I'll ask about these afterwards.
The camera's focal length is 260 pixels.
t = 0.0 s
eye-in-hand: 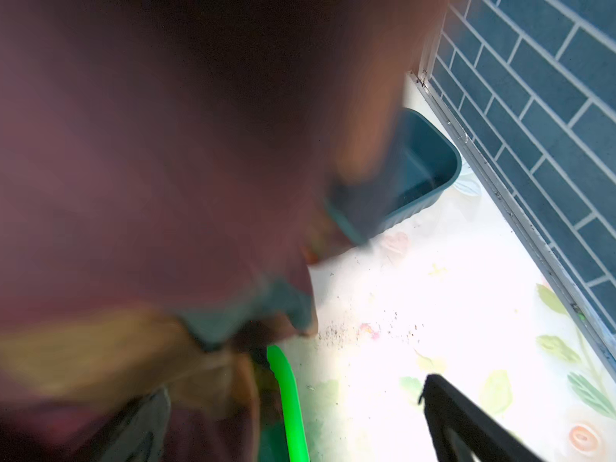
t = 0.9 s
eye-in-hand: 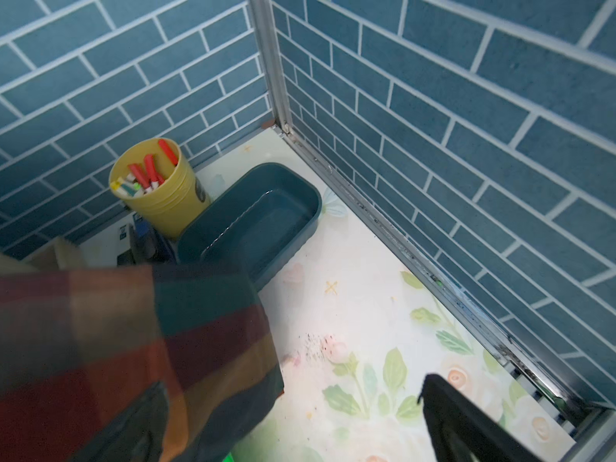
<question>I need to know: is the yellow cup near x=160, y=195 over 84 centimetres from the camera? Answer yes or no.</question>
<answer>no</answer>
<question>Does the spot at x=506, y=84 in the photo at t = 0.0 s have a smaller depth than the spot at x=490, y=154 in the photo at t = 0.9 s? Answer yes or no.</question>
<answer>no</answer>
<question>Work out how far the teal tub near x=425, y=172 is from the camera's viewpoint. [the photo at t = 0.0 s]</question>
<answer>45.4 centimetres</answer>
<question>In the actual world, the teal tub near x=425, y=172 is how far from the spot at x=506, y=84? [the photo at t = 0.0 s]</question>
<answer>16.2 centimetres</answer>
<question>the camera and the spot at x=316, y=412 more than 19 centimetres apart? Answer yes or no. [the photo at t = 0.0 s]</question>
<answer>yes</answer>
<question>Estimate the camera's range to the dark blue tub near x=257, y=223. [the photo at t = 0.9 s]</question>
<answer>51.4 centimetres</answer>
